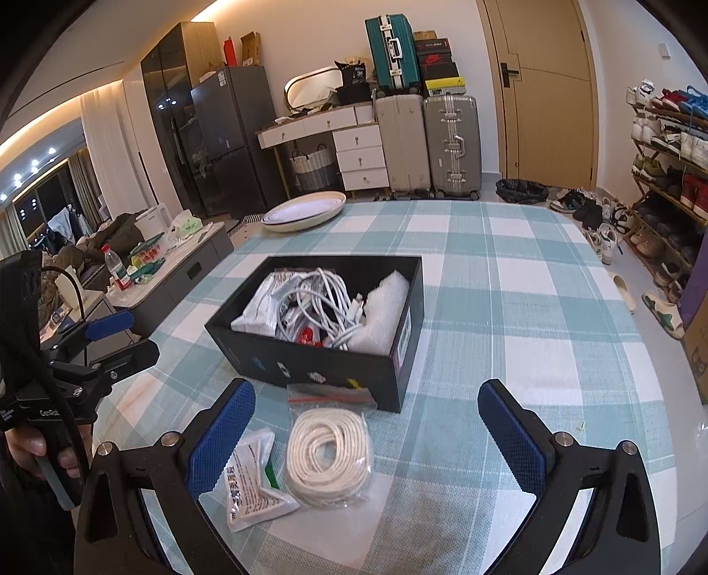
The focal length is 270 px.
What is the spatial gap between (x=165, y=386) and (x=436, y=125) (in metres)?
1.820

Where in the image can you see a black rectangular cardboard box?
[319, 367]

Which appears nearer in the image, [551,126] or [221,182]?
[551,126]

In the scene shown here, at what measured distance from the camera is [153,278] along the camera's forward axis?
79.6 centimetres

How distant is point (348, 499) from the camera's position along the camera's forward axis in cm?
15.2

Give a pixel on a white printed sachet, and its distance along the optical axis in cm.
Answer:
[252,482], 16.2 cm

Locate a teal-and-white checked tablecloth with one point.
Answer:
[509,319]

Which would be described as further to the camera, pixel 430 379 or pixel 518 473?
pixel 430 379

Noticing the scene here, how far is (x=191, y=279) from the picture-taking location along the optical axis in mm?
907

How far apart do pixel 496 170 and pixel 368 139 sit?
1.097 metres

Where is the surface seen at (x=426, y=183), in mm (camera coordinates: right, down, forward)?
(408, -849, 1712)

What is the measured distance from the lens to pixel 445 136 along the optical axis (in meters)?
1.429

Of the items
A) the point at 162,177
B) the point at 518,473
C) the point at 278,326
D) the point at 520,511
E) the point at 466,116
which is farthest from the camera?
the point at 162,177

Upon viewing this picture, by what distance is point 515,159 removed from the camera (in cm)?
174.6

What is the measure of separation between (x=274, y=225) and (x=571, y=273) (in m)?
0.532

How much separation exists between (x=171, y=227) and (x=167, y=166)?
7.017 feet

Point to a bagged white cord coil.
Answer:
(328, 456)

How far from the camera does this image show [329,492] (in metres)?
0.147

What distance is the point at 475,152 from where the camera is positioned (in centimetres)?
143.8

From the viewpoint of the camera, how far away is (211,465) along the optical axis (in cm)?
6.4

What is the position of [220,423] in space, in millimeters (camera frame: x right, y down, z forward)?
(-50, 40, 76)
